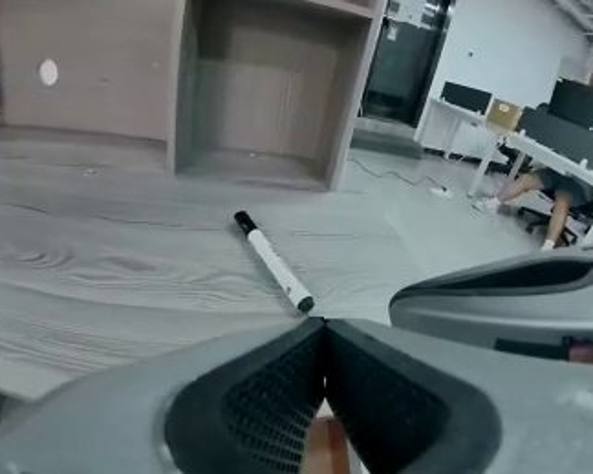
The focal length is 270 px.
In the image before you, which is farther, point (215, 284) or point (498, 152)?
point (498, 152)

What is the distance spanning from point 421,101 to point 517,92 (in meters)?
1.736

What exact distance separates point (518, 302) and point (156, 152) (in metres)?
0.505

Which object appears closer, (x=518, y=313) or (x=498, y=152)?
(x=518, y=313)

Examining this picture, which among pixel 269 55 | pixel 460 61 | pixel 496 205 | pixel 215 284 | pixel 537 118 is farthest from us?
pixel 460 61

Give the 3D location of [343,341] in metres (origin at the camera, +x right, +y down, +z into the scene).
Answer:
(0.017, 0.039, 0.102)

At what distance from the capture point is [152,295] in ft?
0.750

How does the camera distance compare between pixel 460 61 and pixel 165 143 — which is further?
pixel 460 61

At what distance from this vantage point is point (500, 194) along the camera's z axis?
2168mm

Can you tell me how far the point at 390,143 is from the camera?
285.4 cm

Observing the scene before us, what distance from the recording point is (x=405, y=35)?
259.3 cm

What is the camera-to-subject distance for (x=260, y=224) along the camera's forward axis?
338 mm

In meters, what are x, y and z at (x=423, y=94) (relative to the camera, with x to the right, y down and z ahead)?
(1.602, -1.777, 2.943)

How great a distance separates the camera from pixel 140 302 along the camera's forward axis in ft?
0.724

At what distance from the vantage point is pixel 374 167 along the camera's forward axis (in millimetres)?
2528

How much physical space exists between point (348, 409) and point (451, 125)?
393.5cm

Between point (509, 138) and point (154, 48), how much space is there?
258.5 centimetres

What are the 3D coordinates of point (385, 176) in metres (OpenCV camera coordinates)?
(0.815, -0.545, 2.401)

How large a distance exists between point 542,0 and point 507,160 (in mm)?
2565

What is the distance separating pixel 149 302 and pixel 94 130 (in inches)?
17.01

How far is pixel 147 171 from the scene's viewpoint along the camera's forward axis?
383 mm

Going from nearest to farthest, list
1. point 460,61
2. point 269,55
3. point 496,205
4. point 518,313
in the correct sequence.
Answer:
point 518,313 < point 269,55 < point 496,205 < point 460,61

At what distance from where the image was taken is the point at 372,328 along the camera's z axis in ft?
0.338
